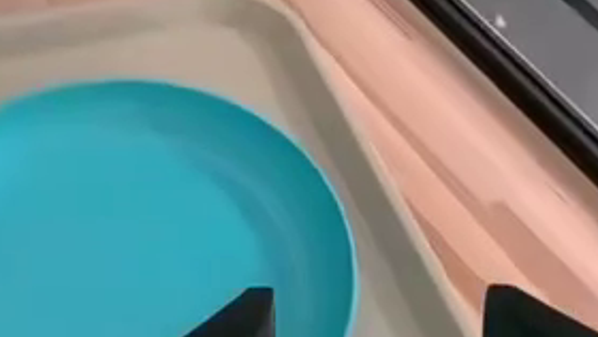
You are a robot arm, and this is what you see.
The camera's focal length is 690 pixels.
Input: From the camera's point of view, is the spot at pixel (x=300, y=7) more than 30 cm away? Write 1 for yes and 0 for no.
Output: 1
Input: How far back from the lens is the spot at pixel (x=24, y=163), in cm? A rough figure will do.
Output: 40 cm
Input: Is the spot at pixel (x=562, y=101) further back in the scene than the spot at pixel (x=545, y=22)? Write 1 for yes and 0 for no.
Output: 0
Input: What's the spatial distance between the spot at pixel (x=447, y=103) and the spot at pixel (x=462, y=301), in cm? A rough figure will do.
Output: 16 cm
Input: Looking at this photo, is the spot at pixel (x=447, y=103) or the spot at pixel (x=462, y=301) farther from where the picture was taken?
Output: the spot at pixel (x=447, y=103)
Input: Would the spot at pixel (x=122, y=141) be more than 70 cm from the camera in this shot? Write 1 for yes and 0 for no.
Output: 0
Input: What is the Euclidean distance between the spot at pixel (x=24, y=163) and the spot at pixel (x=122, y=141), in cm? A rough figure will do.
Output: 6 cm
Input: Work out how far the spot at pixel (x=300, y=7) is from the spot at pixel (x=562, y=101). Use cm. A rough figure will do.
Output: 21 cm
